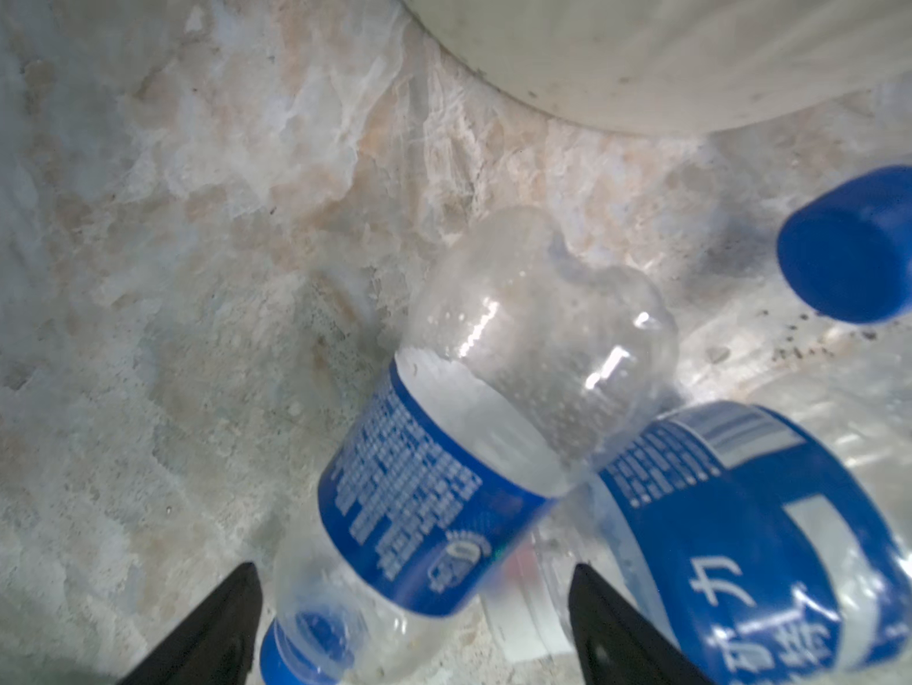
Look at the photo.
Teleop check: in the wrist view, should I jog up or down to line up with the blue-capped bottle located at (411,515), and how far, in centimeters? Answer in a sentence.
Answer: Moving 1.9 cm up aligns it.
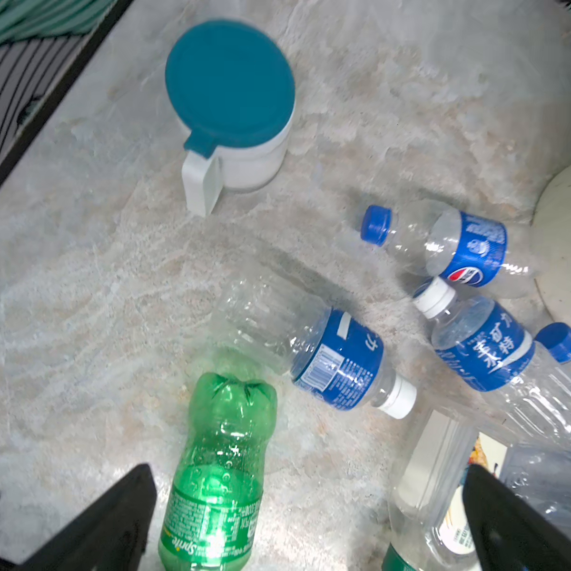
Teleop check: in the wrist view, should I jog up or down to line up with the green bottle located at (215,494), and how far, in centimeters? Answer in a sentence.
Answer: Moving 10.4 cm down aligns it.
